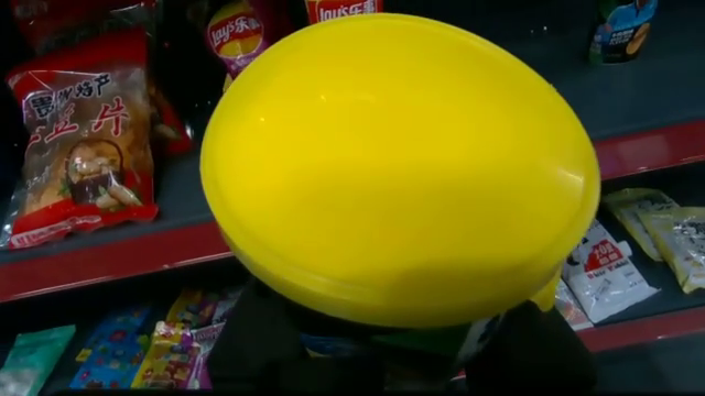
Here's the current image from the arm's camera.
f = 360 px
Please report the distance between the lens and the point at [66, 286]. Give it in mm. 393mm
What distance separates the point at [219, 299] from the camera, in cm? 81.3cm
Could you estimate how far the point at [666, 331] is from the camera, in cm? 63.5cm
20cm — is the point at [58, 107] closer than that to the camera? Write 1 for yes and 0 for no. 0
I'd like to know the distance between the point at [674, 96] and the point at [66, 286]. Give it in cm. 69.4cm
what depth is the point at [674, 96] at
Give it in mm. 385mm
